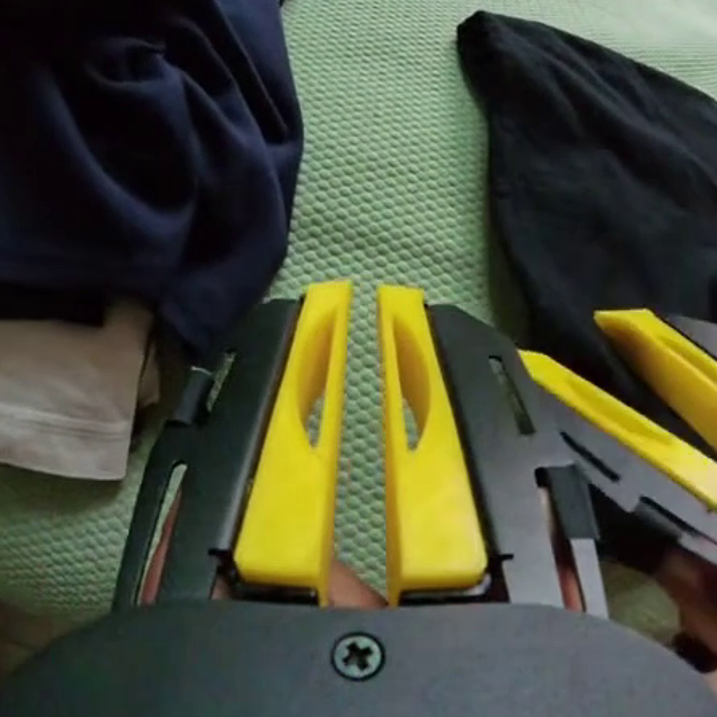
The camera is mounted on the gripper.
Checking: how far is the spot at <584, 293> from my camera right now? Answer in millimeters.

241mm.

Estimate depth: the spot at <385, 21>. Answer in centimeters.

27.3cm.

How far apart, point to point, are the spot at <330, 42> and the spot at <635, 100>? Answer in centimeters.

25.2cm.

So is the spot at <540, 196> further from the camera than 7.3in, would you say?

Yes.

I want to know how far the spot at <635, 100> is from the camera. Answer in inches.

11.5in.

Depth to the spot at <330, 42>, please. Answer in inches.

10.2in.

